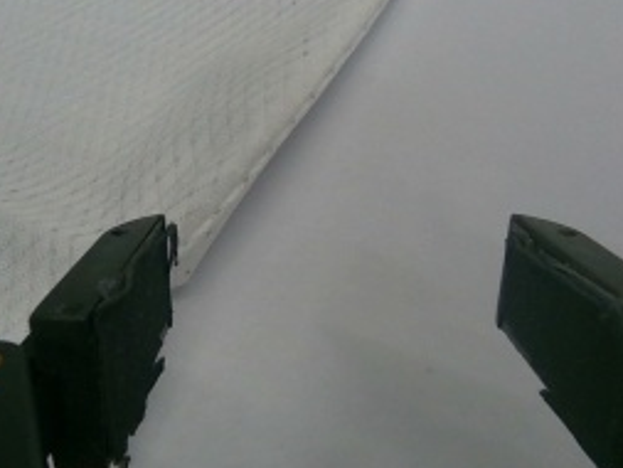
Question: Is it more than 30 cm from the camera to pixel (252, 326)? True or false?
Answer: false

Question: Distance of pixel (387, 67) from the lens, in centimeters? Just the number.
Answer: 20.3

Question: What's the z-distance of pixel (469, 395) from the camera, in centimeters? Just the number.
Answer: 14.9

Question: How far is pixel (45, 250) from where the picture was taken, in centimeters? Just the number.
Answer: 16.4

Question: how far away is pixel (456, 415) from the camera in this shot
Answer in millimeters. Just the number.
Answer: 147

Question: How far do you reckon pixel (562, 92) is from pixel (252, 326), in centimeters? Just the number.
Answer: 14.0

